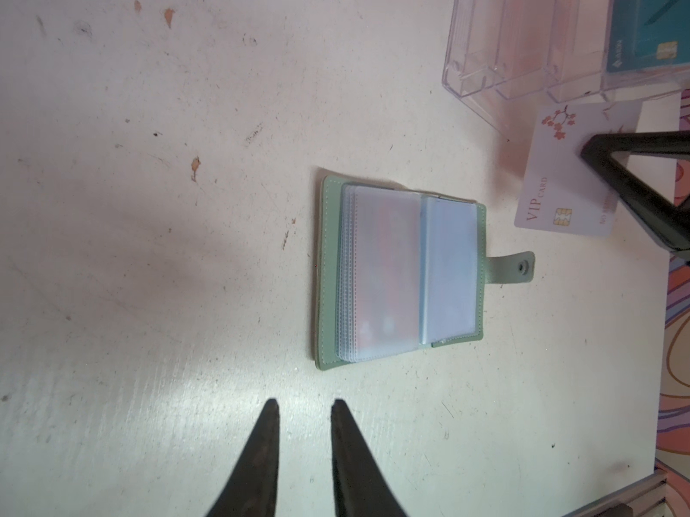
Input: If the arms must not cross, with one working from the image's left and the other from its right, which object goes to the right arm, the pale credit card at (561, 179) or the reddish card at (386, 269)?
Output: the pale credit card
Input: Should a planner that only sees the right half of the picture be able to grasp the pale credit card at (561, 179)?
Output: yes
Input: Ranked by vertical place in the image, with rank 1 nearest the top edge, which of the pale credit card at (561, 179) or the reddish card at (386, 269) has the higher-numbered rank?
Output: the reddish card
Input: In 'from the camera, the reddish card at (386, 269) is on the ___ of the teal card at (645, 40)', which option is incorrect, right or left?
Output: right
